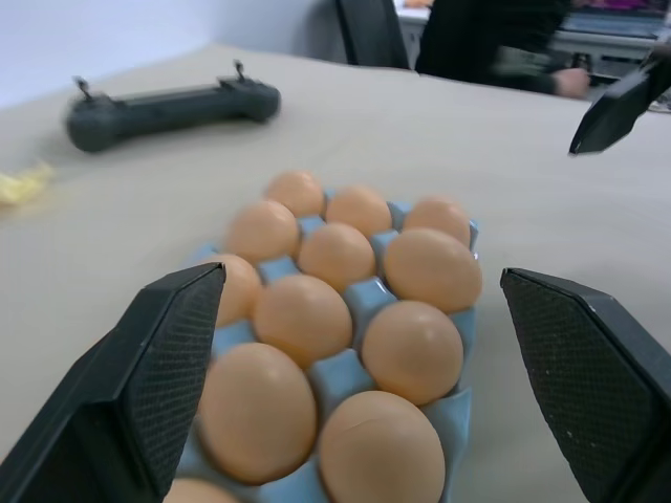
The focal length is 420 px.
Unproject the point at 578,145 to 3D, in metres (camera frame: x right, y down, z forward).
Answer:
(0.115, -0.051, 0.194)

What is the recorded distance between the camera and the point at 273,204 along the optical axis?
0.232m

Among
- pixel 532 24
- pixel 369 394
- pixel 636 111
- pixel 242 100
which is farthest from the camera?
pixel 532 24

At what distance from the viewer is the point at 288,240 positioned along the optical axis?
0.224 metres

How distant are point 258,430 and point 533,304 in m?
0.092

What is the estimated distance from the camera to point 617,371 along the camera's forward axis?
0.064m

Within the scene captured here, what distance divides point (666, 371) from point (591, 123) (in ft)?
0.560

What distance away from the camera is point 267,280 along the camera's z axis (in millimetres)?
205

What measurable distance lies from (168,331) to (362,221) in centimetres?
18.0

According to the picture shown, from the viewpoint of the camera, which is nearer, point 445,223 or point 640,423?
point 640,423

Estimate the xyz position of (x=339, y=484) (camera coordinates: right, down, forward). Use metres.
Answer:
(0.001, 0.069, 0.121)

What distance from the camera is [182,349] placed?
76mm

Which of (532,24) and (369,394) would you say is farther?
(532,24)

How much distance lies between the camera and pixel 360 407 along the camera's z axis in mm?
132

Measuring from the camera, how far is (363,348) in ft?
0.543

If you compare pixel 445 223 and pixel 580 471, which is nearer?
pixel 580 471

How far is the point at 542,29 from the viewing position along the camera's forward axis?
89.6 cm

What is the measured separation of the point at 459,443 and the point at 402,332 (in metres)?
0.046

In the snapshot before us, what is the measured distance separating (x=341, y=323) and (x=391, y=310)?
0.021 metres

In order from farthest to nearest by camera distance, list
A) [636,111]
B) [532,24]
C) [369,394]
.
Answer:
[532,24] > [636,111] > [369,394]

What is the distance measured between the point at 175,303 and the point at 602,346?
73mm

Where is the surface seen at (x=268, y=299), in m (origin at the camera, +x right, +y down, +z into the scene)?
(-0.028, 0.019, 0.175)

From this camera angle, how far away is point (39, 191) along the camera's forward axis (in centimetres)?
35.6
